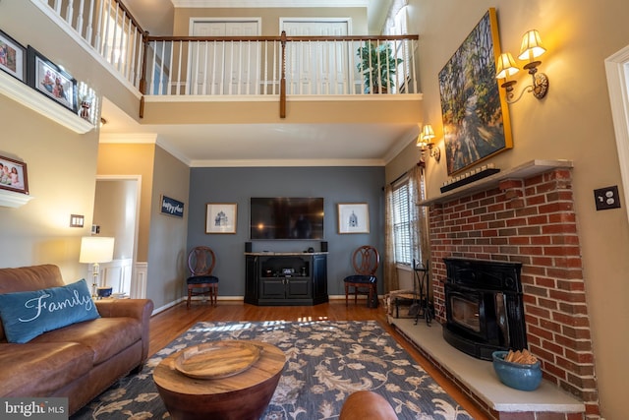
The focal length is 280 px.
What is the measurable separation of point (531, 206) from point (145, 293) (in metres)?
4.65

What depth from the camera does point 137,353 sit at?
232 cm

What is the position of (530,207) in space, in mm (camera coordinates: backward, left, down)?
(-1981, -1502, -21)

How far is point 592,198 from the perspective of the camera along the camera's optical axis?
1.64 meters

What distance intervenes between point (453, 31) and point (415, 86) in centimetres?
99

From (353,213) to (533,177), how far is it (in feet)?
12.4

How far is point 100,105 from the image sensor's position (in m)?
3.21

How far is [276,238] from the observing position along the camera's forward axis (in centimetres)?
552

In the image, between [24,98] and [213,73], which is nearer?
[24,98]

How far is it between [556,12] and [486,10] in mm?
827

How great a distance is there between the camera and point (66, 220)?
267 centimetres

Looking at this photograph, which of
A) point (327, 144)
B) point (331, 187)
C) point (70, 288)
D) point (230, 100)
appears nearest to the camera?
point (70, 288)

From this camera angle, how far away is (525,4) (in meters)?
2.09

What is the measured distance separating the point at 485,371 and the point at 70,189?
12.7 ft

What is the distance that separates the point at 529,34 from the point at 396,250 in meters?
3.59

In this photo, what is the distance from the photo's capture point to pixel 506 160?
2.30 metres

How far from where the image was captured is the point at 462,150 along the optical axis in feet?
9.36

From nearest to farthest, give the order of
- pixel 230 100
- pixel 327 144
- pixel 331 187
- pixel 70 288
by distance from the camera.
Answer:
pixel 70 288 → pixel 230 100 → pixel 327 144 → pixel 331 187

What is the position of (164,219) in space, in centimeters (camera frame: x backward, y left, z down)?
(-468, 246, 16)

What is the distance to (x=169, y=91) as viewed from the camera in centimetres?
405

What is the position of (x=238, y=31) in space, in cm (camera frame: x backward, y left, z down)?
(-568, 152, -355)

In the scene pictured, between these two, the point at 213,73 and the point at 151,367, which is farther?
the point at 213,73

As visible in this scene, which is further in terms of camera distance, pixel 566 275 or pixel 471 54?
pixel 471 54
